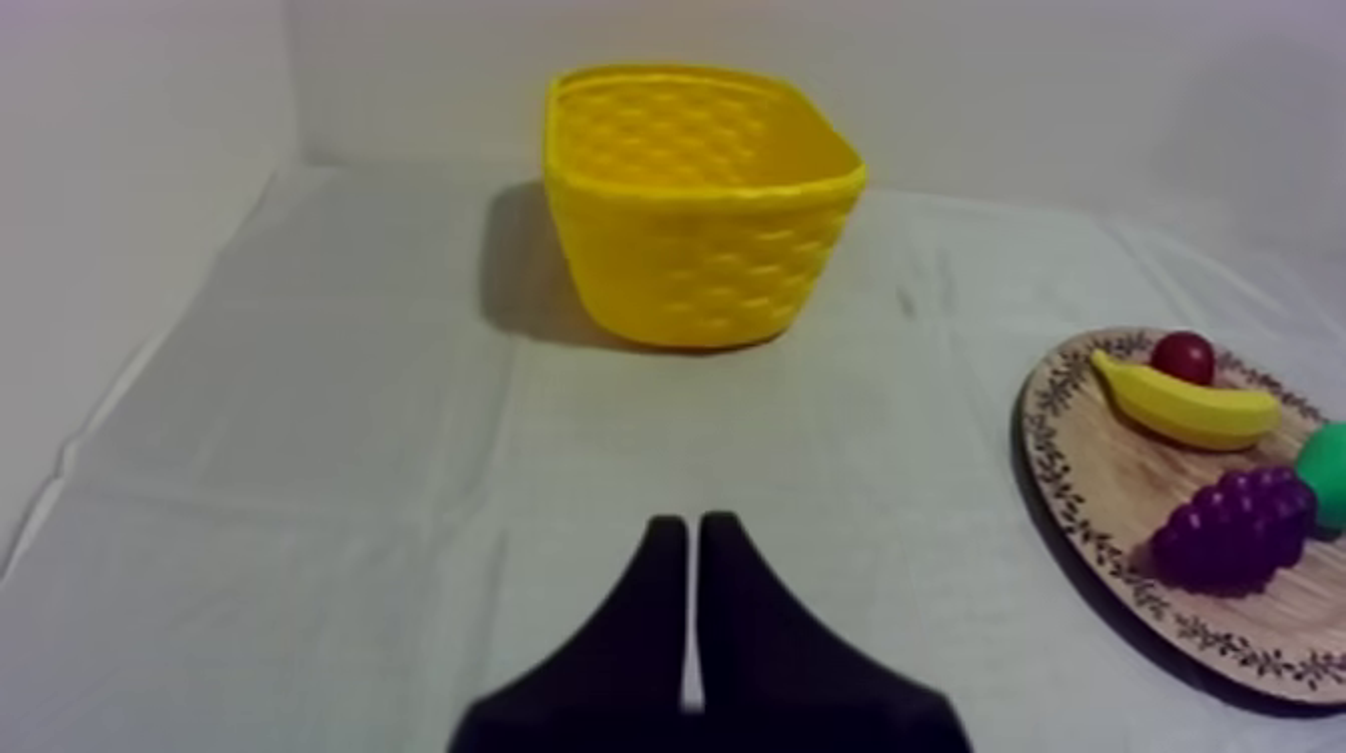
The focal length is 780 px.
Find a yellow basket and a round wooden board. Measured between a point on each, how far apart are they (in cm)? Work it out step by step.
Yellow basket: pixel (732, 195), depth ≈ 39.2 cm
Round wooden board: pixel (1114, 477), depth ≈ 40.2 cm
Gap across the image ≈ 27.7 cm
Depth gap = 40.2 − 39.2 = 1.0 cm
Straight-line distance = √(gap across the image² + depth gap²) = √(27.7² + 1.0²) = 27.7 cm
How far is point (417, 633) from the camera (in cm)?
30.6
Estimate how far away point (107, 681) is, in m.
0.26
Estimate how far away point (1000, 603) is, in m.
0.34
